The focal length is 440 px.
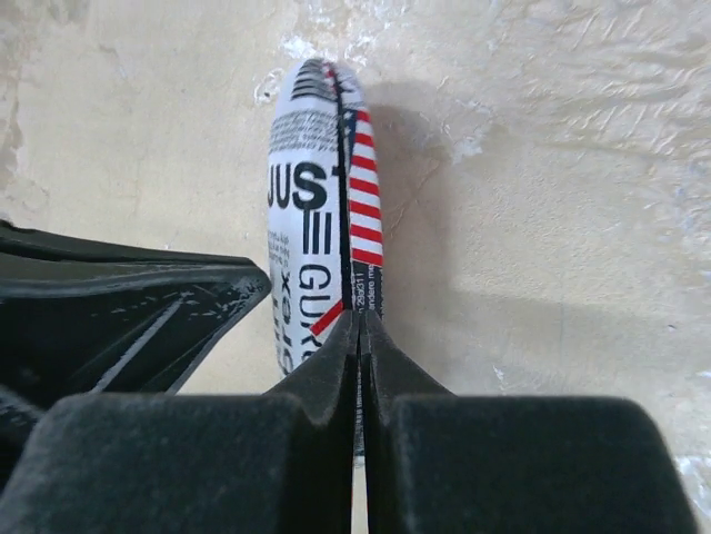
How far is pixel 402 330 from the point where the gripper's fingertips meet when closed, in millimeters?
55

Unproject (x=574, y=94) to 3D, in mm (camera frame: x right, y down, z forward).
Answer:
(77, -65, 157)

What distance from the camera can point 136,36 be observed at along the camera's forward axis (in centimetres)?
25.4

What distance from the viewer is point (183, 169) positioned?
0.820 ft

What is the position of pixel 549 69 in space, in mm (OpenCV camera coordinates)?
(69, -75, 160)

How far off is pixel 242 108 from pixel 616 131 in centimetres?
17.2

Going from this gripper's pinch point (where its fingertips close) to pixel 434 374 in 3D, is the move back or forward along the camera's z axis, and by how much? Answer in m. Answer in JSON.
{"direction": "forward", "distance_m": 0.046}

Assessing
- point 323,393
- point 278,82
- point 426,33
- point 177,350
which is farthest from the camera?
point 278,82

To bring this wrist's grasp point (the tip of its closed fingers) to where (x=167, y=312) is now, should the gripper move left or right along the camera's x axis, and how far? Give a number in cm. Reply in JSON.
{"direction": "left", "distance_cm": 6.5}

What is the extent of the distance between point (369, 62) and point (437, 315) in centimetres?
11.5

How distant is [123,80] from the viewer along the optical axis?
26.3 cm

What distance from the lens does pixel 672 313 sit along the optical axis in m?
0.152

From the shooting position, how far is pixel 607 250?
15.9cm

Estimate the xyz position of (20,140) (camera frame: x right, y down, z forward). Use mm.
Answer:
(-255, -98, 321)

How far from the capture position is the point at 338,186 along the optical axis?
14.4 cm

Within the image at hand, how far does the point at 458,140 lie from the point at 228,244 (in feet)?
0.444

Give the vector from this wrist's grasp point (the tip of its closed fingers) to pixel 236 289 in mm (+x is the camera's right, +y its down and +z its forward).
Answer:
(-46, -9, 13)

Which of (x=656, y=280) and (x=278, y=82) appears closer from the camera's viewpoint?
(x=656, y=280)

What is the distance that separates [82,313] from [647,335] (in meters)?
0.188

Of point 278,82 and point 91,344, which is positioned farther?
point 278,82

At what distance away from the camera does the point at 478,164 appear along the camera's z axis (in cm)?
17.6

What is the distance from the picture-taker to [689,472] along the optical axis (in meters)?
0.156

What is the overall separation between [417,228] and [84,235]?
0.243m

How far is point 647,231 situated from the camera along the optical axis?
0.153 meters

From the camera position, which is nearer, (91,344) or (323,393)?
(323,393)

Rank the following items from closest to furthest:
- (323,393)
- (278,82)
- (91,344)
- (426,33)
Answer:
1. (323,393)
2. (91,344)
3. (426,33)
4. (278,82)

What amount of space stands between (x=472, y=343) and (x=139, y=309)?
0.129m
